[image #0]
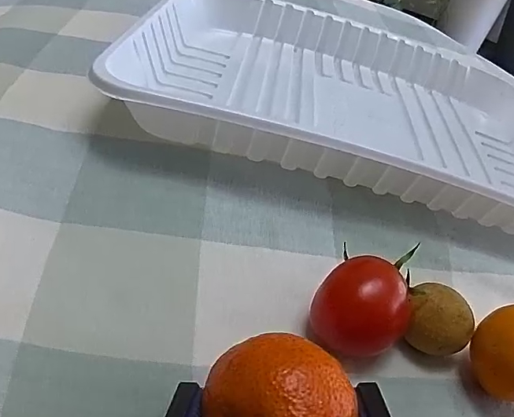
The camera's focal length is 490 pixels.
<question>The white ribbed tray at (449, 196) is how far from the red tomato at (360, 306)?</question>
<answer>3.7 inches.</answer>
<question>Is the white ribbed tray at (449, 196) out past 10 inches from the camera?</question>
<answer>No.</answer>
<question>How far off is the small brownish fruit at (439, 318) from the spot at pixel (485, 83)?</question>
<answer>10.7 inches.</answer>
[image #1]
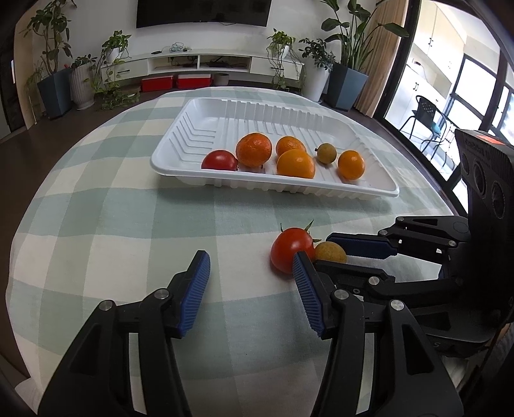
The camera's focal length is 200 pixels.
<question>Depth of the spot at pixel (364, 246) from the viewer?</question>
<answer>5.4 inches.</answer>
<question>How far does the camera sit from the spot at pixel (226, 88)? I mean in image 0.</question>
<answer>10.9 inches.</answer>
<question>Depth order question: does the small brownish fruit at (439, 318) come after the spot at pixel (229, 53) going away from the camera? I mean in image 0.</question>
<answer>No.</answer>
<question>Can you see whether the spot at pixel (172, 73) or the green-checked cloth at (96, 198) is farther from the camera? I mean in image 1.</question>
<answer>The spot at pixel (172, 73).</answer>
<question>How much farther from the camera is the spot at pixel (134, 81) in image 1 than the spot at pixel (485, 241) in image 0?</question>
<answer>53.2 inches.</answer>
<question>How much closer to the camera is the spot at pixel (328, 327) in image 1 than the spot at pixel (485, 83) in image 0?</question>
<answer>11.5 inches.</answer>
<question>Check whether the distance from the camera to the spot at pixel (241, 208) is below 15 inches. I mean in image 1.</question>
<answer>Yes.</answer>
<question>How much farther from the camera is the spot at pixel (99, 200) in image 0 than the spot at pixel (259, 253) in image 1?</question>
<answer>1.3 inches.</answer>
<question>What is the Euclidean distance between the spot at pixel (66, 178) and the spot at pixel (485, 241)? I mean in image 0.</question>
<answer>7.8 inches.</answer>
